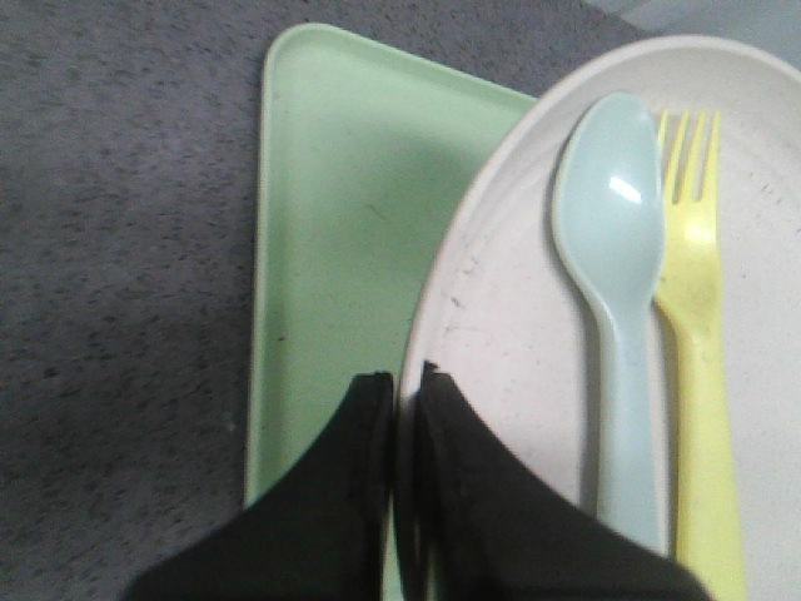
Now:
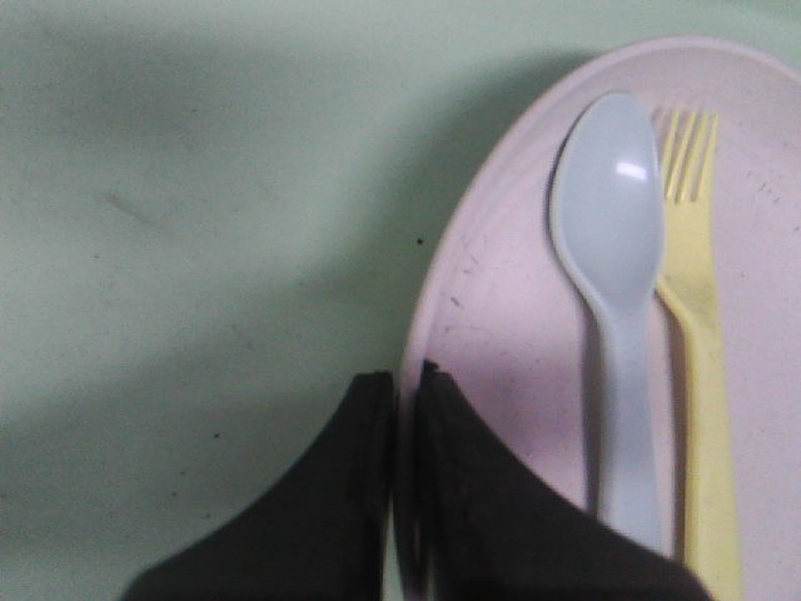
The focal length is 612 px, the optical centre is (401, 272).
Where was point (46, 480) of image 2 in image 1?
[341, 322]
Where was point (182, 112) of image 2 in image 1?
[386, 178]
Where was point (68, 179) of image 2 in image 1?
[347, 201]
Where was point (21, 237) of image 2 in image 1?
[332, 221]
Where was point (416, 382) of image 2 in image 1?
on the gripper
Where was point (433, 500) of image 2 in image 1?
on the gripper
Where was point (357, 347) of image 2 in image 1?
hidden
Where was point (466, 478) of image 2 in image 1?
on the gripper
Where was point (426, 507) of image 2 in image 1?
on the gripper
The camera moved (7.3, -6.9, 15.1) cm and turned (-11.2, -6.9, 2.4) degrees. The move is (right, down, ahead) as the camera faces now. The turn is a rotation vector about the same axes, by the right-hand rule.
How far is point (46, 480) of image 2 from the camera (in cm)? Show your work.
In image 1: (341, 322)
Lens distortion: small
Corrected for the turn = (341, 322) rotated by (11.2, 6.9, -2.4) degrees = (415, 203)
Disparity in x = 415 − 46 = 369 px
Pixels from centre = 415 − 401 = 14 px
Depth = (focal length × move right − pixels from centre × move ahead) / disparity = (612 × 7.3 − 14 × 15.1) / 369 = (4467.6 − 211.4) / 369 = 4256.2 / 369 = 11.5 cm
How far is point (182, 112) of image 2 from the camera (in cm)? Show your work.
In image 1: (386, 178)
Lens distortion: small
Corrected for the turn = (386, 178) rotated by (11.2, 6.9, -2.4) degrees = (454, 48)
Disparity in x = 454 − 182 = 272 px
Pixels from centre = 454 − 401 = 53 px
Depth = (focal length × move right − pixels from centre × move ahead) / disparity = (612 × 7.3 − 53 × 15.1) / 272 = (4467.6 − 800.3) / 272 = 3667.3 / 272 = 13.5 cm
